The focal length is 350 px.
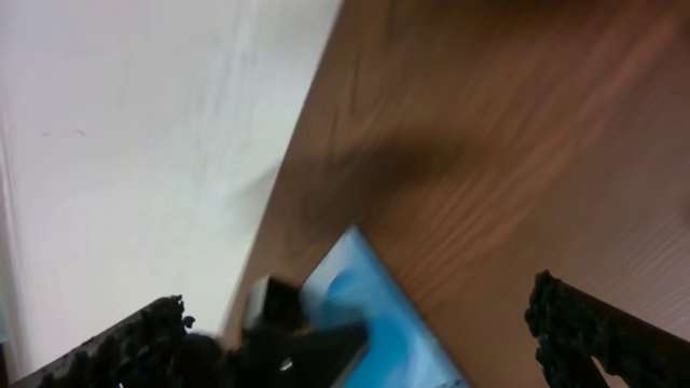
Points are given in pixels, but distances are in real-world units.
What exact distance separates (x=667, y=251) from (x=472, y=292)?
0.17 meters

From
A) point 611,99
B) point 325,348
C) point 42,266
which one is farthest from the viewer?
point 42,266

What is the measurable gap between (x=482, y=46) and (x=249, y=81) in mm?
290

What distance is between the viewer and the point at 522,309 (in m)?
0.35

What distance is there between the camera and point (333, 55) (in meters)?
0.50

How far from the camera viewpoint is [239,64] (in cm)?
44.4

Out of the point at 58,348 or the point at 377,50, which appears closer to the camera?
the point at 377,50

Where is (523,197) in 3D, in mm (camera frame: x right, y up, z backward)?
(179, -5, -344)

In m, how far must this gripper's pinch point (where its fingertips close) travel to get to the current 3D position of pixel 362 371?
0.15

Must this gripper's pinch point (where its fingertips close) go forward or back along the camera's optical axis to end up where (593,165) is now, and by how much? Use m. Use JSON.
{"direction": "forward", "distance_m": 0.205}

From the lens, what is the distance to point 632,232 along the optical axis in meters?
0.29

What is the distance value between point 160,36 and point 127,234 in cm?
29.7

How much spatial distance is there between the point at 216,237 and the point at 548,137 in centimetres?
54.4

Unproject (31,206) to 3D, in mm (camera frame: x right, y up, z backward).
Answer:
(-364, -17, -407)

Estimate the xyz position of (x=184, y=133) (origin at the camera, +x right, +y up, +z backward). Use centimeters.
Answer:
(-20.7, 7.8, -46.1)

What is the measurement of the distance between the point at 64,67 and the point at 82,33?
1.51 inches

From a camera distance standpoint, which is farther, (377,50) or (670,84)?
(377,50)

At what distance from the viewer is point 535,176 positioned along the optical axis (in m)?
0.33

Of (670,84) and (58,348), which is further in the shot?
(58,348)

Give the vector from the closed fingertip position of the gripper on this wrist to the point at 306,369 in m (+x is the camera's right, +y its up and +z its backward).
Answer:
(-0.023, -0.081, -0.134)

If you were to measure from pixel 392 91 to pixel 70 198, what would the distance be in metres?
0.42

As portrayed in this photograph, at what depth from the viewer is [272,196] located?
64.8 cm

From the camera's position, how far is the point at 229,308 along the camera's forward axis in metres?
0.83

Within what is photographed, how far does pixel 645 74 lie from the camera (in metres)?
0.27

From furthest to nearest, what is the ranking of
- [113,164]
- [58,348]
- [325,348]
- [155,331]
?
[58,348]
[113,164]
[325,348]
[155,331]

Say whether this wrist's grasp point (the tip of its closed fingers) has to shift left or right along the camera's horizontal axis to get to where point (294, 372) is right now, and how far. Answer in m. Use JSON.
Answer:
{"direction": "left", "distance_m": 0.031}

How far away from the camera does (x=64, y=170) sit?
1.313 ft
